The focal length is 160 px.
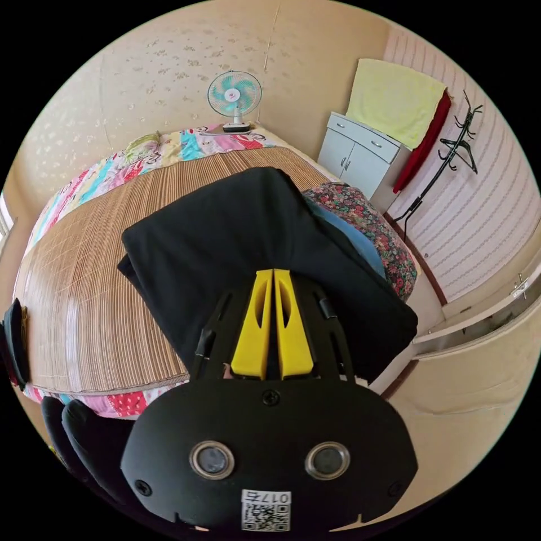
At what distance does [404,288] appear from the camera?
1.164 feet

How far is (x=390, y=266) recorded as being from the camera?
35.6cm
